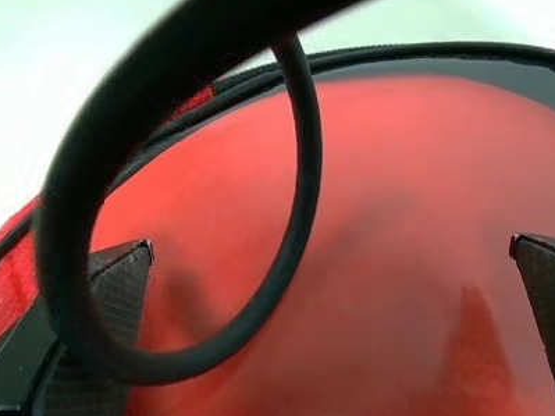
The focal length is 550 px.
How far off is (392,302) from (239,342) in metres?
0.030

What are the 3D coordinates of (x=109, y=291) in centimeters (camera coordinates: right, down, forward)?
(-2.5, 1.2, 8.2)

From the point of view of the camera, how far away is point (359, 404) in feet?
0.312

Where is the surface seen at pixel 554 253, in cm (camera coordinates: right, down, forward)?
(4.6, 0.8, 9.0)

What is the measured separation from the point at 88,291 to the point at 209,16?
34 mm

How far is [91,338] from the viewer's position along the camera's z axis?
6.6 cm

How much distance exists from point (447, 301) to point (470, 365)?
1.2 centimetres

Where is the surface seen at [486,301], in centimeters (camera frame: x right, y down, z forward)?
(4.0, 1.8, 10.5)

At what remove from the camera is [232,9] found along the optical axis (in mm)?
42

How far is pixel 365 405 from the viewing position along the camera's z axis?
95 millimetres

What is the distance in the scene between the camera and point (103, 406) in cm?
7.5

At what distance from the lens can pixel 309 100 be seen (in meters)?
0.091

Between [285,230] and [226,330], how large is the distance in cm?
2.1

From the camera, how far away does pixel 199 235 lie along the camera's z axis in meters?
0.109

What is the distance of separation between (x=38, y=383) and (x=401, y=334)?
2.51 inches

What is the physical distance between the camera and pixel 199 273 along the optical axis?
0.105m

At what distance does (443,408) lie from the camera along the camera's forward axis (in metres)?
0.095

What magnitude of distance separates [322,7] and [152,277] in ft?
0.247
